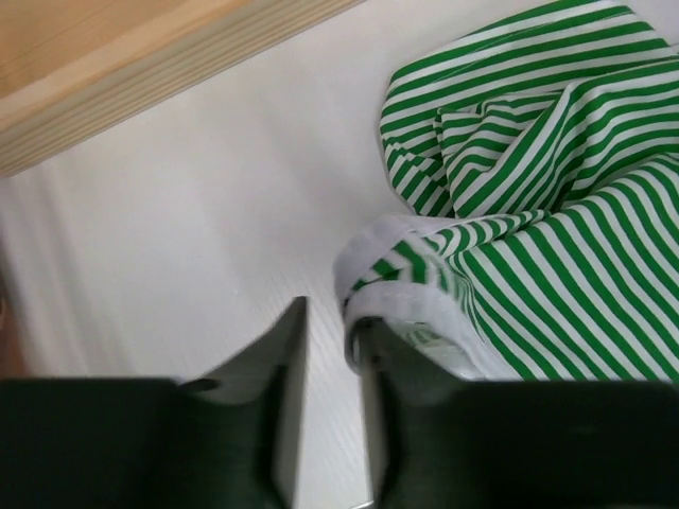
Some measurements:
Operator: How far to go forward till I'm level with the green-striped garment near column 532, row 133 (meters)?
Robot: approx. 0.093 m
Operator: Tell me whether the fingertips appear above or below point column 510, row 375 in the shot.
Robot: above
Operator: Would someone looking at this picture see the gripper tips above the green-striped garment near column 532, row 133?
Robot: no
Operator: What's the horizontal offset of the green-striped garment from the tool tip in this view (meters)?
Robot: 0.093 m to the right
